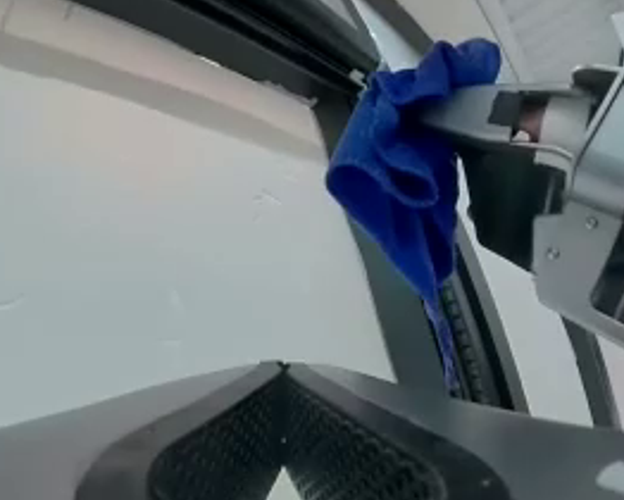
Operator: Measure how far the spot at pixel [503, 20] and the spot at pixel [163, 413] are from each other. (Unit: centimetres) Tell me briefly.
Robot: The distance of the spot at pixel [503, 20] from the spot at pixel [163, 413] is about 227.2cm.
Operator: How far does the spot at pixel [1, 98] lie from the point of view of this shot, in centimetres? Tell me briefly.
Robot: From the viewpoint of this photo, the spot at pixel [1, 98] is 16.3cm away.
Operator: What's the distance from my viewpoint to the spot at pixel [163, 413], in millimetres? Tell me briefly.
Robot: The estimated depth of the spot at pixel [163, 413] from the camera is 79mm.
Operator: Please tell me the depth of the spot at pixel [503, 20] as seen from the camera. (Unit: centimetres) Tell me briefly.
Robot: The estimated depth of the spot at pixel [503, 20] from the camera is 161.0cm.
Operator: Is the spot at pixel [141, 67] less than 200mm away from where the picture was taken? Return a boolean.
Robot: false
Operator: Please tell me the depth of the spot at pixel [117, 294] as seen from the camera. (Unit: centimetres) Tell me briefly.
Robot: The camera sees the spot at pixel [117, 294] at a depth of 19.5cm.
